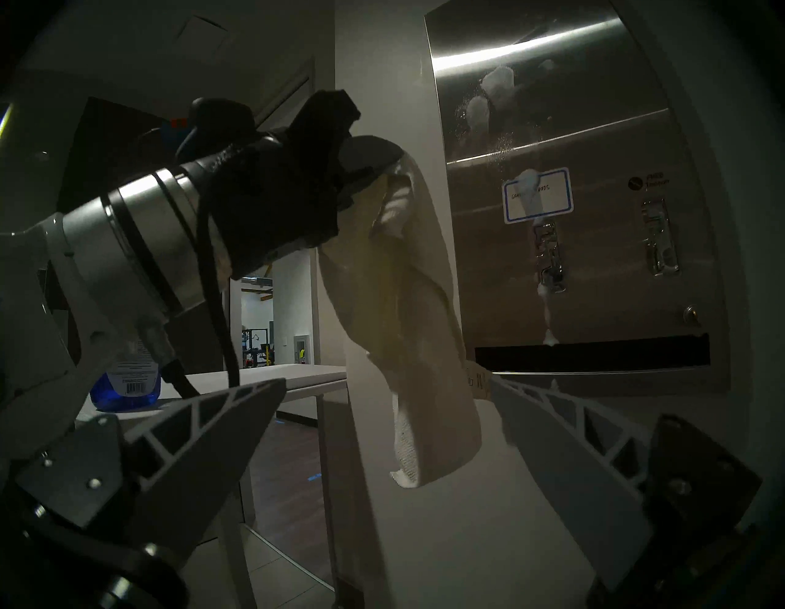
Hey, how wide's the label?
around 85 millimeters
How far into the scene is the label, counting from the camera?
around 357 millimeters
